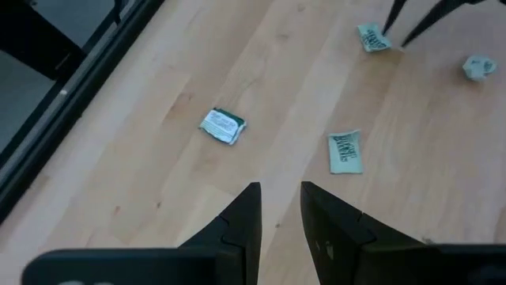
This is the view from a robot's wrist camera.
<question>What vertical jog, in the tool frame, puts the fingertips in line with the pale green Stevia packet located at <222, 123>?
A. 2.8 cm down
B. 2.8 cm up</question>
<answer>A</answer>
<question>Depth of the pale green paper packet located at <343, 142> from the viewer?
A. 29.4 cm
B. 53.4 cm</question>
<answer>A</answer>
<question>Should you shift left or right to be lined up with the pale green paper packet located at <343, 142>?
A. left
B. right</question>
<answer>B</answer>
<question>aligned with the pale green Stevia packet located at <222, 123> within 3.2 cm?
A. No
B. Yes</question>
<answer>A</answer>
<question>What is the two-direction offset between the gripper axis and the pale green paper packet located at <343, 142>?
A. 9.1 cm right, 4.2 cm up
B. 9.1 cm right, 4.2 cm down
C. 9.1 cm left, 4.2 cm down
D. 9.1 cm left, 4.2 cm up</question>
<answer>B</answer>
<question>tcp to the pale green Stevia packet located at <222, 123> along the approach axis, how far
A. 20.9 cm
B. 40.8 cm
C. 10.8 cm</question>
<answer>A</answer>
